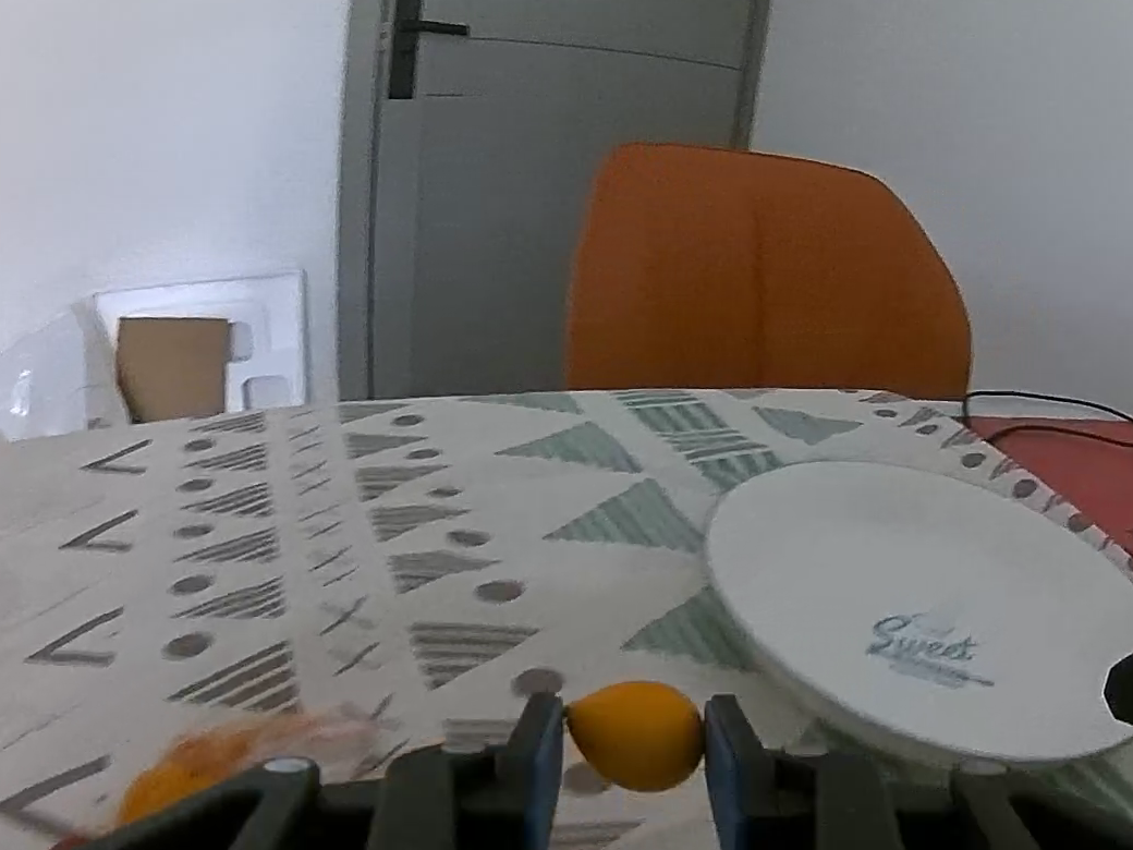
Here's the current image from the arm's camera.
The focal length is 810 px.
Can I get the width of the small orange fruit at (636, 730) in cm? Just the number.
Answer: 2.1
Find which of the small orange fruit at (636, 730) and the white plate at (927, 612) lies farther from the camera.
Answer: white plate
